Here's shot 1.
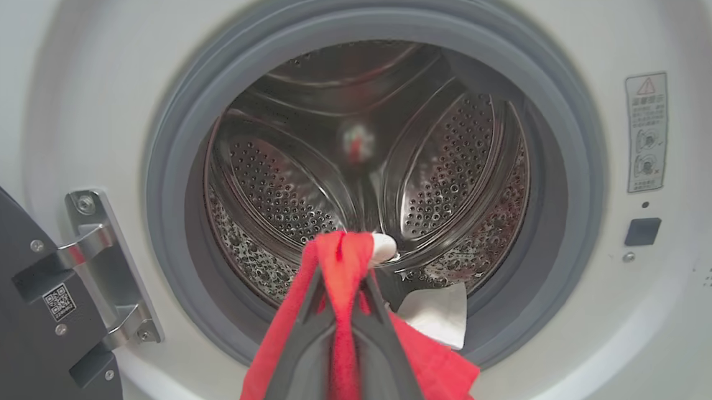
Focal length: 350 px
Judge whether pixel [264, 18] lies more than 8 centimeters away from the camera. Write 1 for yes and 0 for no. 1
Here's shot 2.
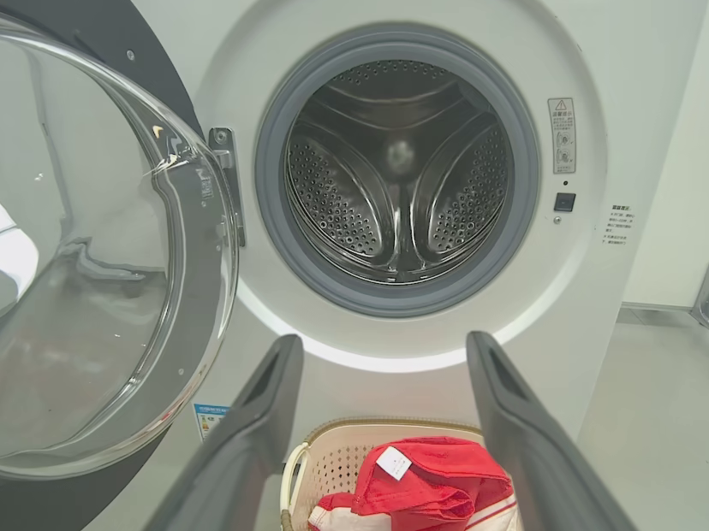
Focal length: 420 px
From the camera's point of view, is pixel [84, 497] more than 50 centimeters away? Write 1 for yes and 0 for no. 0
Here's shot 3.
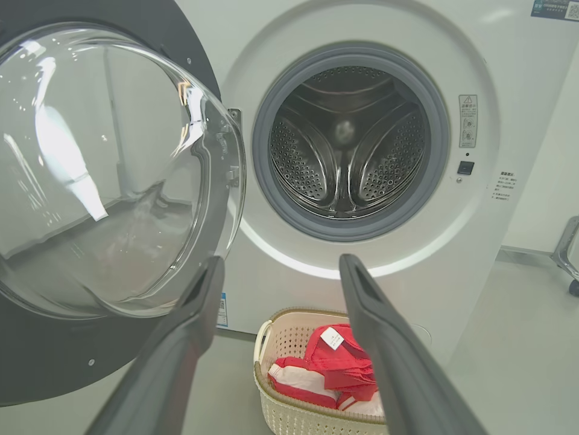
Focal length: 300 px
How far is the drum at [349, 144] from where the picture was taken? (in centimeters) 79.6
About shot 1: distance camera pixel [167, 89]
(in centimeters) 20.1
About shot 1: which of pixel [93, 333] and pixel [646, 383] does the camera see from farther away pixel [646, 383]
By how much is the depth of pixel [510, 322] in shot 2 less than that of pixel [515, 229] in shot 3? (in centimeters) 59.5
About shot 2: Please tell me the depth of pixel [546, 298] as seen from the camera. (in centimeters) 49.0
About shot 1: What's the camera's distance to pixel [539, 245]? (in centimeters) 27.1
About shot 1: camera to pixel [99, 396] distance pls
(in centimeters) 21.4
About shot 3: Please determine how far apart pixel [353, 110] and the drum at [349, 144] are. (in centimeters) 8.8
